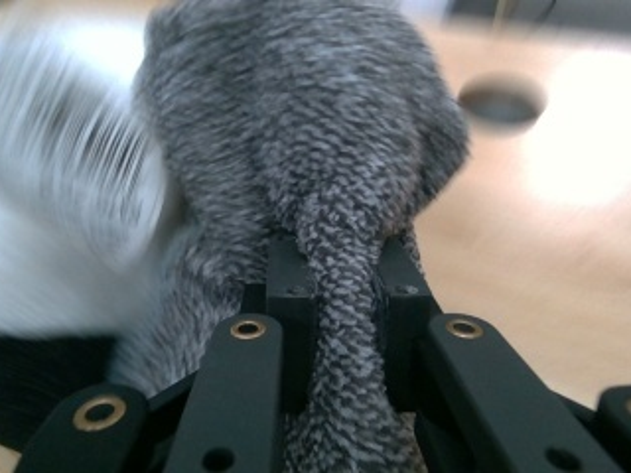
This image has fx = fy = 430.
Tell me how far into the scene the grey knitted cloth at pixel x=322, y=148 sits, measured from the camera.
85 mm.
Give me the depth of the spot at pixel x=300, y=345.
76 mm.
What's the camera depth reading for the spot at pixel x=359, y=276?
81 mm.
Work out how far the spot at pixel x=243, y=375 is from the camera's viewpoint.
60 mm.
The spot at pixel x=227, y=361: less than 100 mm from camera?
Yes.
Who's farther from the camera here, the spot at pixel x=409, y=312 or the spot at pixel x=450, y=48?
The spot at pixel x=450, y=48.
